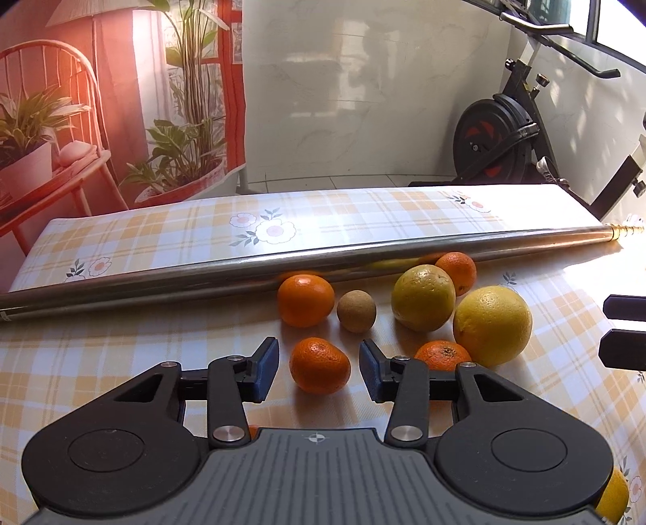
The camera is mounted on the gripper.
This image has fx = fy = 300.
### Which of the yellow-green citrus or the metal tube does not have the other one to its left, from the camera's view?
The metal tube.

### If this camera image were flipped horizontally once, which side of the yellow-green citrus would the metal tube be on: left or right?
Right.

